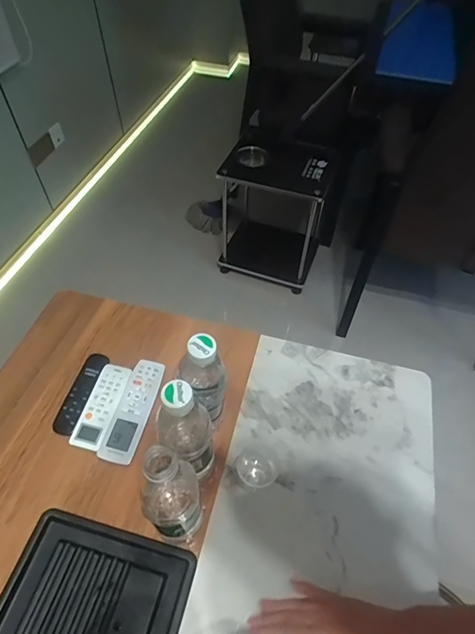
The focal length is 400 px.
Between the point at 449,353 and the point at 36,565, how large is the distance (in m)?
1.789

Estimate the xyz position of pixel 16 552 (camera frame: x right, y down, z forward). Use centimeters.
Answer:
(-28.2, 30.1, 50.5)

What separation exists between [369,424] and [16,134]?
75.09 inches

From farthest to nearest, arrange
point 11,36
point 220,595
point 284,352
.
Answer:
1. point 11,36
2. point 284,352
3. point 220,595

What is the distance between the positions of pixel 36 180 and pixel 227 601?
1.995 meters

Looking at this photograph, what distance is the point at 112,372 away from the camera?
634 mm

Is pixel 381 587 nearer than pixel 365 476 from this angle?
Yes

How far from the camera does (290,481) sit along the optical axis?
1.843ft

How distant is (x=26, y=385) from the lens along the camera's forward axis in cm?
64.5

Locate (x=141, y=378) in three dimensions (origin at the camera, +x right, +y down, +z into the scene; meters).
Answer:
(-0.153, 0.098, 0.626)

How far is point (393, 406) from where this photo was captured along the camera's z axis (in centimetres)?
63.6

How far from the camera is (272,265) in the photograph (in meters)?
1.954

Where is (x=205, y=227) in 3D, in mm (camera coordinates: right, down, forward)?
(-170, -470, 2078)

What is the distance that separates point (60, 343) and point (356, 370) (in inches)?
20.29

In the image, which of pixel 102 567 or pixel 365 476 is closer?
pixel 102 567

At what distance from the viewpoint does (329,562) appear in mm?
502

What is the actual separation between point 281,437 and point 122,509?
244 mm

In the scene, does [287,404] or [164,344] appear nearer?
[287,404]

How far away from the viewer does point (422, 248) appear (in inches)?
53.85

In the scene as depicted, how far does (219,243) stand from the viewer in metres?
2.069

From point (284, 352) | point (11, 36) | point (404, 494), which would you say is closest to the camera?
point (404, 494)

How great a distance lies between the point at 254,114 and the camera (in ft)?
6.217

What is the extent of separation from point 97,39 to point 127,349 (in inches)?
88.49
